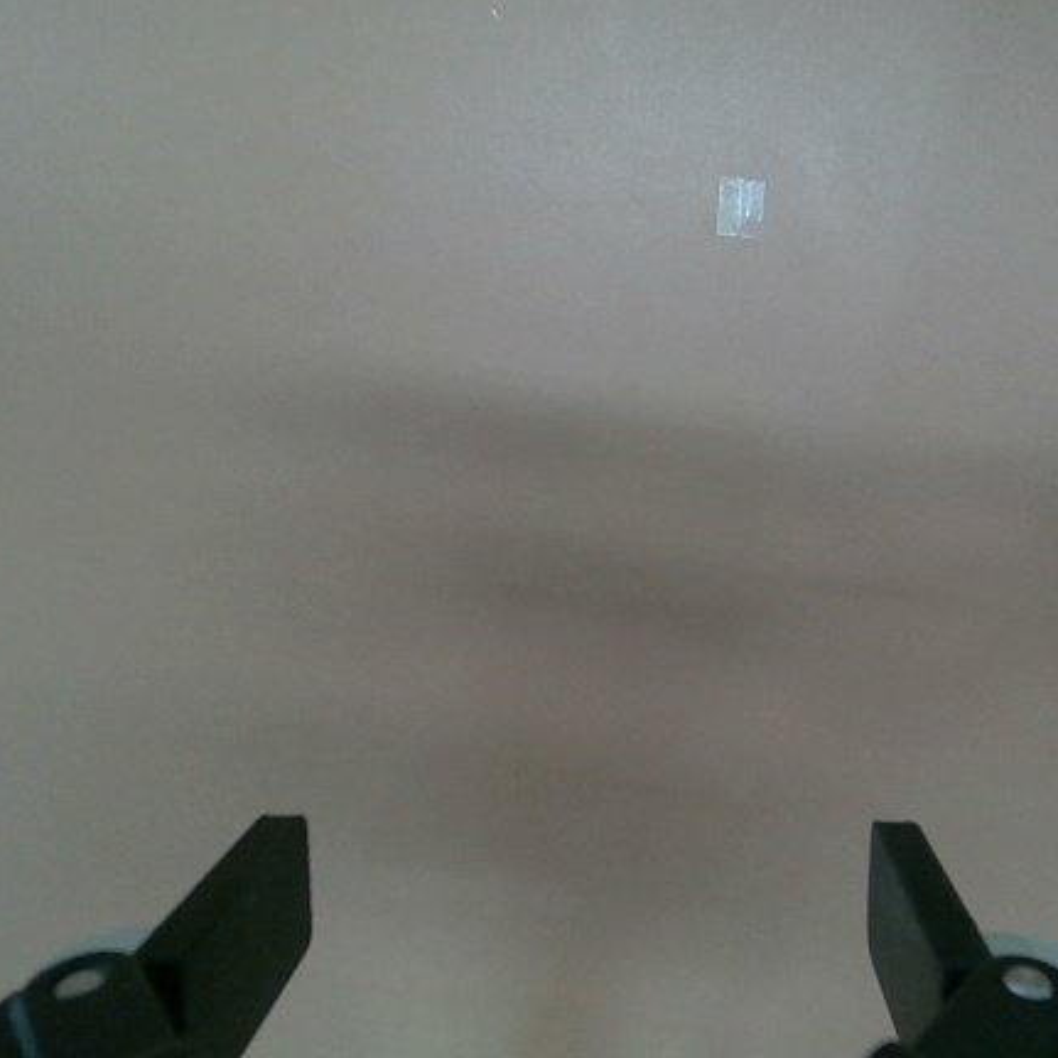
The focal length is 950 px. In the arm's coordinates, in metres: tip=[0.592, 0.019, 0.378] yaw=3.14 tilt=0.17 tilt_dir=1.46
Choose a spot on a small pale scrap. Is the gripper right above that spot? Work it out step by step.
Small pale scrap: pixel (740, 197)
Spot straight below the gripper: (646, 416)
Error right in the image ≈ 0.053 m
Error up in the image ≈ 0.119 m
Image right, in the arm's axes = (cos(yaw), sin(yaw)) = (cos(3.14), sin(3.14)) = (-1.000, 0.002)
Image up, in the arm's axes = (-sin(yaw), cos(yaw)) = (-0.002, -1.000)
Move = error right · image right + error up · image up = 0.053 · (-1.000, 0.002) + 0.119 · (-0.002, -1.000) = (-0.053, -0.119) m
New position = tip + move = (0.592, 0.019) + (-0.053, -0.119) = (0.539, -0.100) m
Distance to move = √((-0.053)² + (-0.119)²) = 0.130 m
Lined up (within 0.02 m)? 0.130 ≥ 0.02, so no
